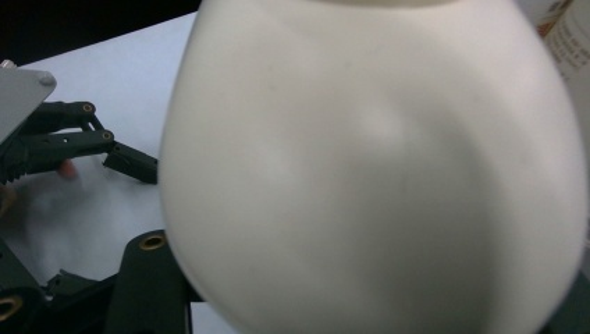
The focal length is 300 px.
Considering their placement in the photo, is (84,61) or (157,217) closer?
(157,217)

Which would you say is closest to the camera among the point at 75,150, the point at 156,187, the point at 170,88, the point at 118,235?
the point at 75,150

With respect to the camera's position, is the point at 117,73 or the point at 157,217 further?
the point at 117,73

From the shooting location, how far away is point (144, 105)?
28.3 cm

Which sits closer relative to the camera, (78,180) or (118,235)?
(118,235)

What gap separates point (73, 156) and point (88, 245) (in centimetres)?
6.3

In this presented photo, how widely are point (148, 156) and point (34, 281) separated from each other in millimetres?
97

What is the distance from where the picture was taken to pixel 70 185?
9.23 inches

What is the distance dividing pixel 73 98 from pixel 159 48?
101mm

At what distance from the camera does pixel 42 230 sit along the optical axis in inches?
8.44

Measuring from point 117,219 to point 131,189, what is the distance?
0.080ft

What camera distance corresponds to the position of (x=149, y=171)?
8.65 inches

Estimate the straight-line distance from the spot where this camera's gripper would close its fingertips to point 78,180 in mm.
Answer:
219

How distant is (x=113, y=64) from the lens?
0.31 m

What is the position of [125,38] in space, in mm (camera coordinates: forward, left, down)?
(338, 189, -146)

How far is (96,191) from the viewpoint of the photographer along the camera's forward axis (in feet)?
0.76

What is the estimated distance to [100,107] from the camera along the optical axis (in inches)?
11.07

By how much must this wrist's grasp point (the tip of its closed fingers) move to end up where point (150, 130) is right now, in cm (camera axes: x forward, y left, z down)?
(15.4, 13.6, -4.1)

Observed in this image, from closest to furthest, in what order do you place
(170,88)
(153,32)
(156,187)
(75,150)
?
(75,150)
(156,187)
(170,88)
(153,32)

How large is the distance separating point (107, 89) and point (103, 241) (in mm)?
160

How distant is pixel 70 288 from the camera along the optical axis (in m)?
0.16

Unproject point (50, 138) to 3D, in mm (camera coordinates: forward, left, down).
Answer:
(180, 146, -18)

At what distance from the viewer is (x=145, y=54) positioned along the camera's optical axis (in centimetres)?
32.3

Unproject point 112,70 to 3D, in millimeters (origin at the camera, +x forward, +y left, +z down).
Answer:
(310, 188, -101)

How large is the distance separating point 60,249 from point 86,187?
0.162ft

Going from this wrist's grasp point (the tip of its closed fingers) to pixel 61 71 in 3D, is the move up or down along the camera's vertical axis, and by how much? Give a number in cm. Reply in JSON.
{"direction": "up", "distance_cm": 10.7}
